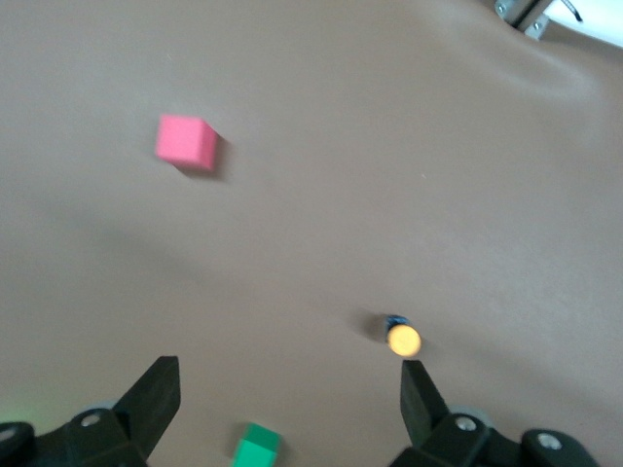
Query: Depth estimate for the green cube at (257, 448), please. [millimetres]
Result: Estimated at 509mm.
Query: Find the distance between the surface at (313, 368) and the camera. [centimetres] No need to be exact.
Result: I'd estimate 56cm.
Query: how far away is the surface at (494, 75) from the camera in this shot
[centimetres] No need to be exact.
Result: It's about 55cm away.
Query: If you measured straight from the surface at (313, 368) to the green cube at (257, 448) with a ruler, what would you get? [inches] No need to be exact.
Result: I get 5in.
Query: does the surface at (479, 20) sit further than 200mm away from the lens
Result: yes
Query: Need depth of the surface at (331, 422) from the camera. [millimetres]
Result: Its depth is about 554mm.
